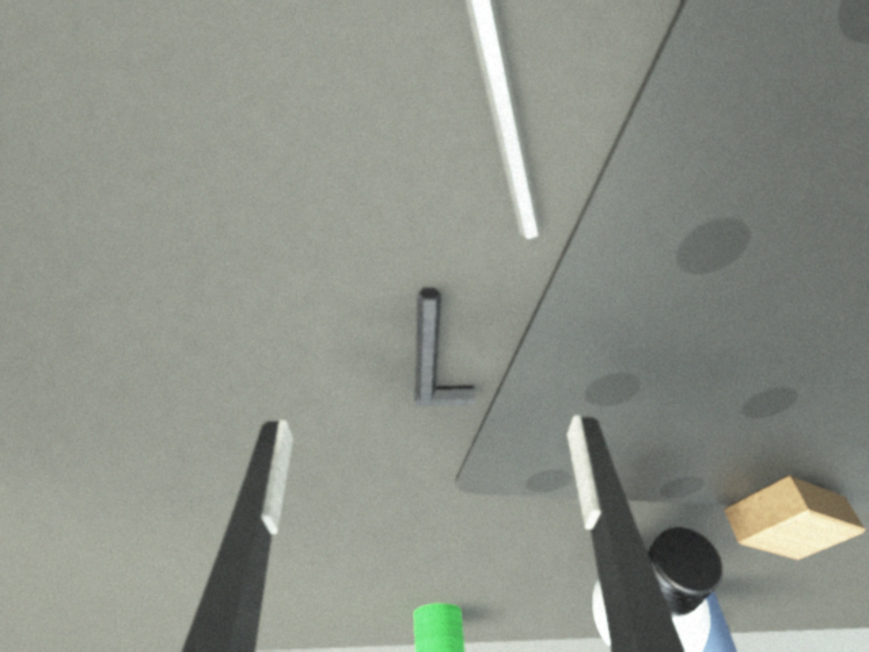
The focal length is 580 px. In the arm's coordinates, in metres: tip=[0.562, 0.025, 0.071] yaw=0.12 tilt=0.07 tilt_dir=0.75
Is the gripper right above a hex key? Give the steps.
Hex key: at (429, 356)
Where the gripper would land: (423, 330)
Gap right in the image ≈ 0.001 m
Gap up in the image ≈ -0.010 m
Image right, in the arm's axes = (cos(yaw), sin(yaw)) = (cos(0.12), sin(0.12)) = (0.993, 0.120)
Image up, in the arm's axes = (-sin(yaw), cos(yaw)) = (-0.120, 0.993)
Move = gap right · image right + gap up · image up = 0.001 · (0.993, 0.120) + (-0.010) · (-0.120, 0.993) = (0.002, -0.010) m
Goal = tip + move = (0.562, 0.025) + (0.002, -0.010) = (0.564, 0.015) m
Length of the move = √(0.002² + (-0.010)²) = 0.010 m
Lined up (within 0.02 m)? 0.010 < 0.02, so yes
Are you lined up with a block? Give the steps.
Block: at (793, 518)
Where the gripper would land: (423, 330)
Gap right in the image ≈ 0.137 m
Gap up in the image ≈ -0.100 m
Image right, in the arm's axes = (cos(yaw), sin(yaw)) = (cos(0.12), sin(0.12)) = (0.993, 0.120)
Image up, in the arm's axes = (-sin(yaw), cos(yaw)) = (-0.120, 0.993)
Move = gap right · image right + gap up · image up = 0.137 · (0.993, 0.120) + (-0.100) · (-0.120, 0.993) = (0.148, -0.083) m
Goal = tip + move = (0.562, 0.025) + (0.148, -0.083) = (0.710, -0.058) m
Length of the move = √(0.148² + (-0.083)²) = 0.170 m
Lined up (within 0.02 m)? 0.170 ≥ 0.02, so no
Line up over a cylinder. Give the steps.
Cylinder: at (439, 628)
Where the gripper would land: (423, 330)
Gap right in the image ≈ 0.004 m
Gap up in the image ≈ -0.218 m
Image right, in the arm's axes = (cos(yaw), sin(yaw)) = (cos(0.12), sin(0.12)) = (0.993, 0.120)
Image up, in the arm's axes = (-sin(yaw), cos(yaw)) = (-0.120, 0.993)
Move = gap right · image right + gap up · image up = 0.004 · (0.993, 0.120) + (-0.218) · (-0.120, 0.993) = (0.030, -0.216) m
Goal = tip + move = (0.562, 0.025) + (0.030, -0.216) = (0.592, -0.191) m
Length of the move = √(0.030² + (-0.216)²) = 0.218 m
Lined up before the move (within 0.02 m)? 0.218 ≥ 0.02, so no
